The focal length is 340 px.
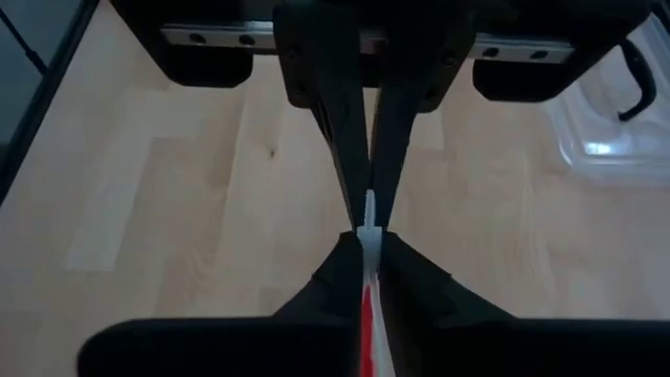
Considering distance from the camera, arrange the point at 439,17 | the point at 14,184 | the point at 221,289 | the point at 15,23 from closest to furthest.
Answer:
1. the point at 439,17
2. the point at 221,289
3. the point at 14,184
4. the point at 15,23

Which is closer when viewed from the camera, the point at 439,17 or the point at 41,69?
the point at 439,17

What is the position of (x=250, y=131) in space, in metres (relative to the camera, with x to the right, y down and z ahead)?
(-0.091, -0.061, 0.355)

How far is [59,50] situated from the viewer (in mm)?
391

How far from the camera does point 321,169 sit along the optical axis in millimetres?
340

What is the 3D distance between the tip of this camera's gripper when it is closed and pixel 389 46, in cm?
6.9

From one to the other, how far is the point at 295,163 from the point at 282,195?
3.6 centimetres

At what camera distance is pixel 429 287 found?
0.069 metres

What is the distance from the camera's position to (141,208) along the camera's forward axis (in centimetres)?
31.6

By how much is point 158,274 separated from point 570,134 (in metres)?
0.433

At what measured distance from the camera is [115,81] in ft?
1.233

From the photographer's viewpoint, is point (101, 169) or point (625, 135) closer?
point (101, 169)

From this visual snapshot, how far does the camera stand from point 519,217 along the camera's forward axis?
326mm

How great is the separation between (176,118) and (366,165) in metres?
0.310

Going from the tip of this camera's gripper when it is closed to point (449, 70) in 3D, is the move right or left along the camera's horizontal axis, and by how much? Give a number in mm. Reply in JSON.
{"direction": "right", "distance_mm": 33}

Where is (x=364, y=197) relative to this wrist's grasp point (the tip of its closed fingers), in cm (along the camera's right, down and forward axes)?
(-0.2, -1.6, 0.6)

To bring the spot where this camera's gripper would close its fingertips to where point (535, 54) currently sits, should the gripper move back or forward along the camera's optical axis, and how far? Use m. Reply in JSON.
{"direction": "forward", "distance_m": 0.033}

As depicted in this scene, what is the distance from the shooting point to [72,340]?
268mm

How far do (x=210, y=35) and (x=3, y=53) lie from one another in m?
0.424

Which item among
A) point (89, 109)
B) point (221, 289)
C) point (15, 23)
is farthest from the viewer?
point (15, 23)

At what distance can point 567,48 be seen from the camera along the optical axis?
0.136 meters

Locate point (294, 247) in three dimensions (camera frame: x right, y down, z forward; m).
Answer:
(-0.039, 0.052, 0.306)

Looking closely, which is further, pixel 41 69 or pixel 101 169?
pixel 41 69

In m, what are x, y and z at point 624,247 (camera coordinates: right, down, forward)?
(0.270, 0.054, 0.317)

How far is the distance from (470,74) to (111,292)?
0.427 meters

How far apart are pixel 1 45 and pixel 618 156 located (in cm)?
69.8

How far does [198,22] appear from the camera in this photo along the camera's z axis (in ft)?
0.443
